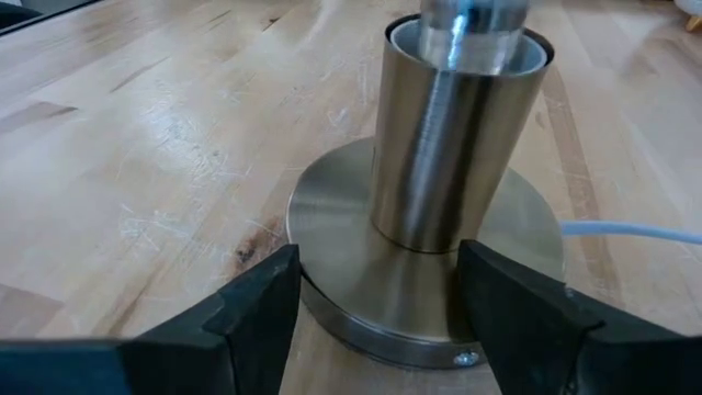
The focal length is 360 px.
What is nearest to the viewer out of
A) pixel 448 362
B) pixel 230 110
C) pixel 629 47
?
pixel 448 362

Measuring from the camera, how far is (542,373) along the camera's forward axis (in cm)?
6.6

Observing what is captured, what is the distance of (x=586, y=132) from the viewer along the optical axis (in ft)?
0.63

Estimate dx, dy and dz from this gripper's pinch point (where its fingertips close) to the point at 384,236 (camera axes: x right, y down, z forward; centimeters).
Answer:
(0.1, -0.7, 0.4)

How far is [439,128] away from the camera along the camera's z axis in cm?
8.3

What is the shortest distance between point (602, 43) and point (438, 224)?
11.07 inches

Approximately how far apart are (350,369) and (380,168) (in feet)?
0.19

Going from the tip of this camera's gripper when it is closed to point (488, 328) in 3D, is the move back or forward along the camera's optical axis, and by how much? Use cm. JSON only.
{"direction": "back", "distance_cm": 2.4}

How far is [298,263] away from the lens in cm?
9.4

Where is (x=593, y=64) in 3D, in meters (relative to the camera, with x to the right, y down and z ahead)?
(0.175, -0.095, 0.251)

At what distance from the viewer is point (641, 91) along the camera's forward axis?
8.86 inches

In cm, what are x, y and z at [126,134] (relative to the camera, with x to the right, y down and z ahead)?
(-11.0, -3.2, 17.7)

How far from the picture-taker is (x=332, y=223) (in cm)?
11.7

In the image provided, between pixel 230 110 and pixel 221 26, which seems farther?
pixel 221 26

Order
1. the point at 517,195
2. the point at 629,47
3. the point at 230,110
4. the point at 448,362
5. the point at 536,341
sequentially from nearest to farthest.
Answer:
the point at 536,341 < the point at 448,362 < the point at 517,195 < the point at 230,110 < the point at 629,47

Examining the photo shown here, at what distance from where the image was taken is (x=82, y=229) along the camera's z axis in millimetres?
135

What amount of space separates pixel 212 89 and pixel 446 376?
193 millimetres

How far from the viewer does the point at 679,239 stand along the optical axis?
139 mm

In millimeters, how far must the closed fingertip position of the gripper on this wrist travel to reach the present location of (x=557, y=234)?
63

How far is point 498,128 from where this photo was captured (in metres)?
0.08

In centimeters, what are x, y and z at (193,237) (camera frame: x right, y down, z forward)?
(-5.8, 1.5, 13.3)

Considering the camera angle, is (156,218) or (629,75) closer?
(156,218)

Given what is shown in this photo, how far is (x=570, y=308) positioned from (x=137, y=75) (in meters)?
0.25

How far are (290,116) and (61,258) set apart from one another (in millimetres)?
117

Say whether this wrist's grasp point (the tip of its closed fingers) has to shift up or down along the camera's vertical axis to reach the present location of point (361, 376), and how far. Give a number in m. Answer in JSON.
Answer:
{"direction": "down", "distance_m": 0.033}
